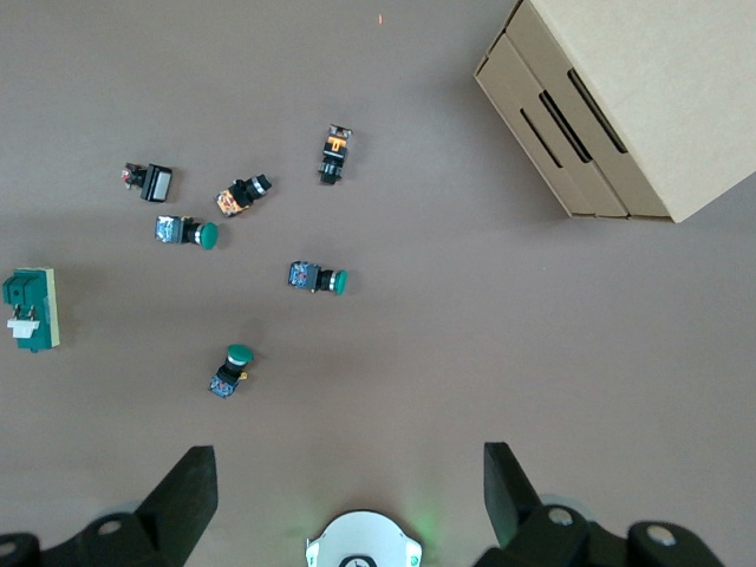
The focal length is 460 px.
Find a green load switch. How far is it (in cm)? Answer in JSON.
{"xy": [30, 288], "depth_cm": 64.7}
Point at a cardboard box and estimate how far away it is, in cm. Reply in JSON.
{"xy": [626, 99], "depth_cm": 38.6}
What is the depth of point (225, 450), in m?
0.73
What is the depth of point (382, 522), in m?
0.73
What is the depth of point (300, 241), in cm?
66.7
